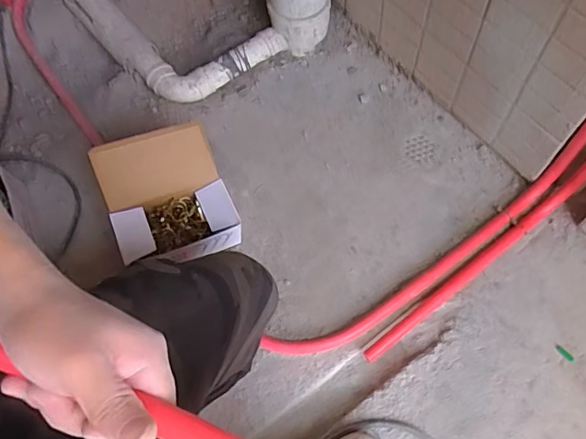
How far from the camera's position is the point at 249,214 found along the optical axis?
889 mm

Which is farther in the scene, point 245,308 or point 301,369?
point 301,369

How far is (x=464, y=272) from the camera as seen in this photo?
815 mm

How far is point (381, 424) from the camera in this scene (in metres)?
0.736

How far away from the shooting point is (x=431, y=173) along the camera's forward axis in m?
0.903

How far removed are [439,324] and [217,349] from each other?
15.36 inches

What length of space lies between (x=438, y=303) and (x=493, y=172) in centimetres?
26.9

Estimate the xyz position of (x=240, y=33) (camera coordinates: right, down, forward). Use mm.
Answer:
(-103, -366, 1004)

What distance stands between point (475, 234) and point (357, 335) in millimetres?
262

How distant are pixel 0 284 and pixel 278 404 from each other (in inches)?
21.09

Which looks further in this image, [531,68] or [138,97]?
[138,97]

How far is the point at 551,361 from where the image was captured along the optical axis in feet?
2.479

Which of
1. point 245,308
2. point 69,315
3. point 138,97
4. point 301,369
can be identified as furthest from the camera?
point 138,97

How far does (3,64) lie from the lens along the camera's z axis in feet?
3.236

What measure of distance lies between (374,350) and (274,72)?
0.555m

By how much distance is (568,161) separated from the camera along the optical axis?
779 mm

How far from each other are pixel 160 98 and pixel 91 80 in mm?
162

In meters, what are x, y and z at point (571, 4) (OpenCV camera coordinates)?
(0.332, -0.257, 0.589)

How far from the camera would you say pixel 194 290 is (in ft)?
1.957

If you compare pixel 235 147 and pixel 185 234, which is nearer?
pixel 185 234

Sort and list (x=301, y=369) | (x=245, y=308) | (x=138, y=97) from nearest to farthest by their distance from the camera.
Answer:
(x=245, y=308), (x=301, y=369), (x=138, y=97)

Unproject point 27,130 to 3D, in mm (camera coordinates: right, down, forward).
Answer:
(-490, -166, 965)

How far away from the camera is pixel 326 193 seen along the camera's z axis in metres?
0.900
